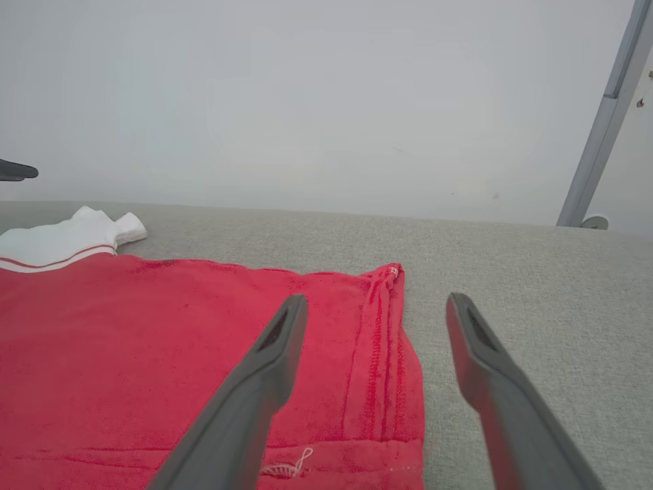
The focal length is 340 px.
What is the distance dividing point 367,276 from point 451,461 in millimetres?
144

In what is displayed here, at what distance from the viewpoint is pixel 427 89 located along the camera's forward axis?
44.4cm

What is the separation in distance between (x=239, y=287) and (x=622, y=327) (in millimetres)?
295

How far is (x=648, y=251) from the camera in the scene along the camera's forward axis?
0.973 feet

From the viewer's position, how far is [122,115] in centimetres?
56.5

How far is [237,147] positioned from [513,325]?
18.62 inches

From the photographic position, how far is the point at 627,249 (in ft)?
0.985

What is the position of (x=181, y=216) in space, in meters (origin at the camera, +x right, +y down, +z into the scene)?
(-0.169, -0.034, 0.429)

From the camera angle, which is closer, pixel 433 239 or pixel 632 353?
pixel 632 353

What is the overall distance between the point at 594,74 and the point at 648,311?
0.316m

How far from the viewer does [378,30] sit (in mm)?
414

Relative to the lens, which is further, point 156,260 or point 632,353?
point 156,260

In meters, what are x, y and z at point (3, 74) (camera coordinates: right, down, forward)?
(-0.494, -0.262, 0.560)

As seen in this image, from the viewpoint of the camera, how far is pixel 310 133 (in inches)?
20.45

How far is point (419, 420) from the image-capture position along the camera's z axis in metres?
0.187

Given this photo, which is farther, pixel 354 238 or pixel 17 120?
pixel 17 120

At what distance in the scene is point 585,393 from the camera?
19.0 cm
